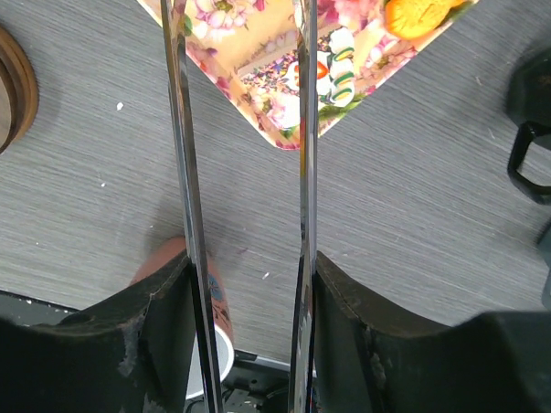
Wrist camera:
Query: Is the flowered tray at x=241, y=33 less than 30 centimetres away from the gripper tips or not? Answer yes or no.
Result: Yes.
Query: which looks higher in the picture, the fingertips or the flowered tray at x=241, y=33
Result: The flowered tray at x=241, y=33.
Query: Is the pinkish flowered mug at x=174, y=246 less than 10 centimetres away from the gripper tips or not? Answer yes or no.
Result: No.
